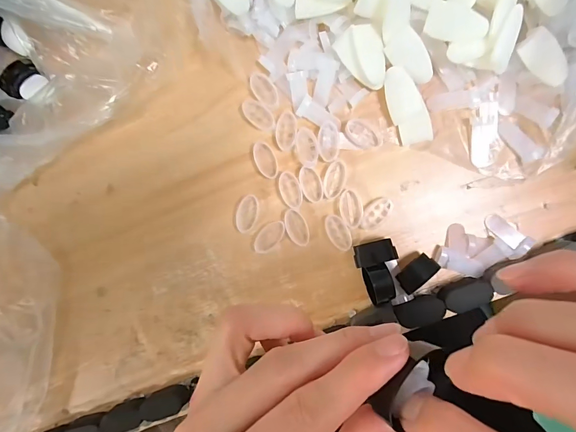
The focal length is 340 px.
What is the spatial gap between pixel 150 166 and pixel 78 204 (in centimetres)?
7.3

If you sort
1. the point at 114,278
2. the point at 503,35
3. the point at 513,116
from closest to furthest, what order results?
the point at 503,35, the point at 513,116, the point at 114,278

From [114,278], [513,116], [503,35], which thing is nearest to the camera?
[503,35]

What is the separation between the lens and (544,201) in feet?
0.895

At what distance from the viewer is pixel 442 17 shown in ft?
0.823

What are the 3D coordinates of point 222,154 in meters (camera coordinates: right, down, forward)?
(-0.058, -0.054, 0.295)

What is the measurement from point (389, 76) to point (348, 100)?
3.5 centimetres

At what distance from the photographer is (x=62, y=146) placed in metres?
0.273

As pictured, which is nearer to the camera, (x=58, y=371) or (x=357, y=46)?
(x=357, y=46)

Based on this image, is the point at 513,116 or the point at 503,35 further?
the point at 513,116

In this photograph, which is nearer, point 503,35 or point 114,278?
point 503,35

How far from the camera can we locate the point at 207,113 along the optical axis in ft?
0.961

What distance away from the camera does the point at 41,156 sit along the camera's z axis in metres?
0.268

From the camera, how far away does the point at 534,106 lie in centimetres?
26.9

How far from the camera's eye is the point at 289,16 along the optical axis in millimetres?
272

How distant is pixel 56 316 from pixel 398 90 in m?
0.351

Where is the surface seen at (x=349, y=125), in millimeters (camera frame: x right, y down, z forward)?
(51, -75, 279)

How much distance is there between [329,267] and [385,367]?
17.1cm

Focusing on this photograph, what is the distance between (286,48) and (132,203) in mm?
189

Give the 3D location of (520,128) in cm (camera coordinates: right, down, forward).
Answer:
(18.8, -7.0, 27.1)

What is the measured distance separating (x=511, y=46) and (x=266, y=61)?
0.186m

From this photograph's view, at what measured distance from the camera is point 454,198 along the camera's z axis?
280mm

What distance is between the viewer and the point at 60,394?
30.8 centimetres
